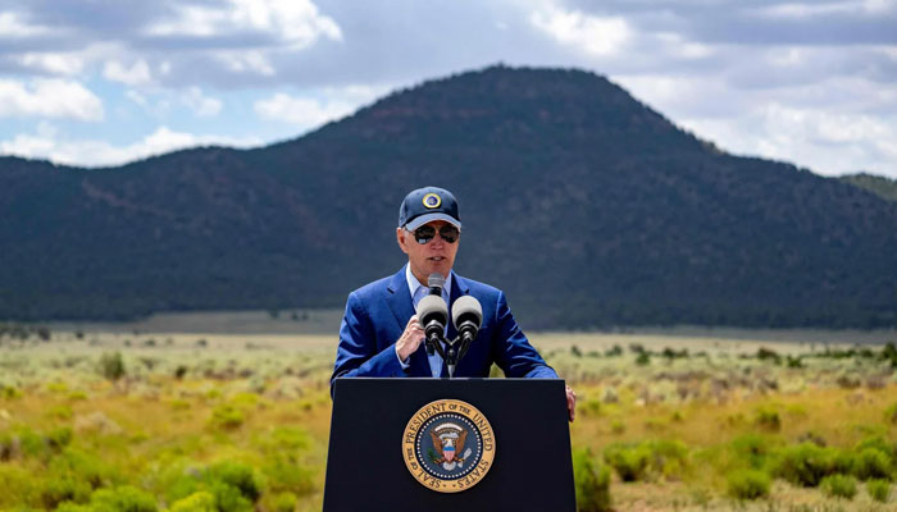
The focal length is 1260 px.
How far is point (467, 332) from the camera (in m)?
4.832
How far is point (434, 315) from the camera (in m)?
5.012
